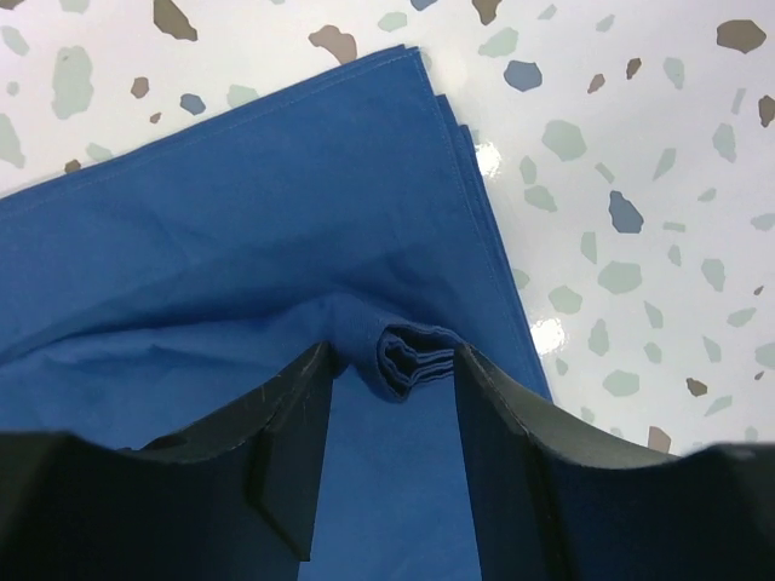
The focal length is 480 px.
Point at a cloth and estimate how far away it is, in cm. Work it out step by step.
Position in the image: (319, 212)
Edge pixels: (60, 428), (515, 288)
Apparent size = √((515 - 60)² + (428 - 288)²) = 476 px
Physical size ≈ 20.6 cm
Distance from the camera = focal length · physical size / apparent size = 480 · 20.6 / 476 = 20.8 cm
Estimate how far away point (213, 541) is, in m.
0.060
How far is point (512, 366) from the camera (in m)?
0.215
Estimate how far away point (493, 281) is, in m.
0.207
